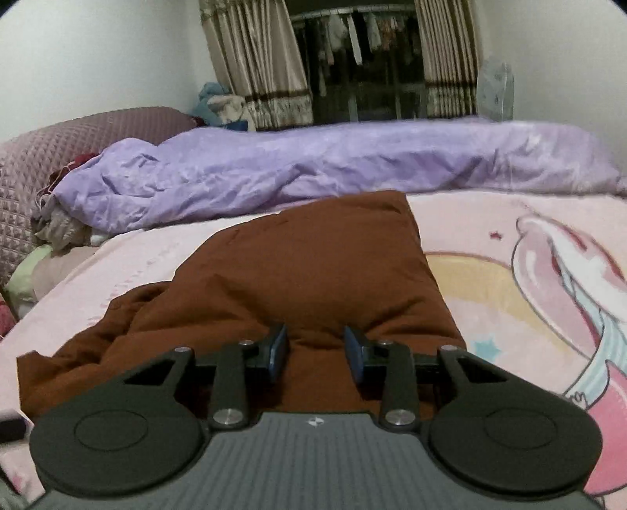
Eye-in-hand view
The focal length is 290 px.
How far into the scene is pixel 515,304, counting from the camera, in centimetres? I'd say 25 cm.
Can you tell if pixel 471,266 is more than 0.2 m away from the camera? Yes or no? Yes
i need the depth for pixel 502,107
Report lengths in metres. The camera is 1.82 m from pixel 502,107.
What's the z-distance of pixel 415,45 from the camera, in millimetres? Its depth is about 2465 mm.
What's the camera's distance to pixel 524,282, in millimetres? It's about 274 mm away.
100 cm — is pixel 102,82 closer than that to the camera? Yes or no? No
